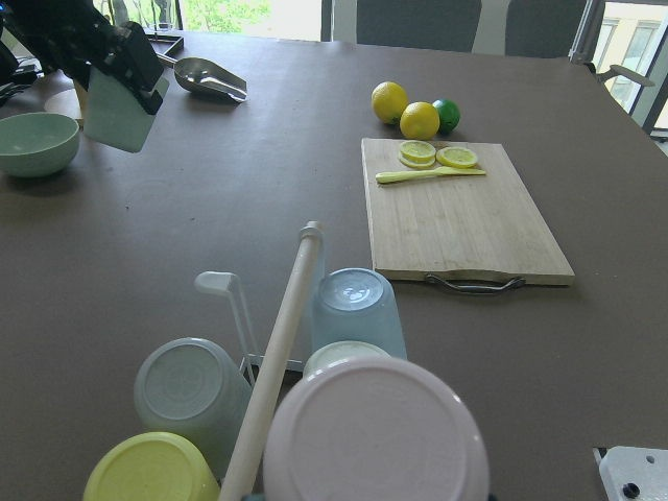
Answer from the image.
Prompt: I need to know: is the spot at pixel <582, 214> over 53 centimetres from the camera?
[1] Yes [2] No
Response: [1] Yes

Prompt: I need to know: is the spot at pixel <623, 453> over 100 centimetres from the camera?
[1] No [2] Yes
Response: [1] No

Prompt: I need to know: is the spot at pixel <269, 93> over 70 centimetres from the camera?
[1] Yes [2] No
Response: [1] Yes

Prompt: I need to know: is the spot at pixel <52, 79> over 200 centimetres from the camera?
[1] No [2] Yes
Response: [1] No

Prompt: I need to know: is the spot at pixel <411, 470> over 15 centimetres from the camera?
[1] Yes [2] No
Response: [2] No

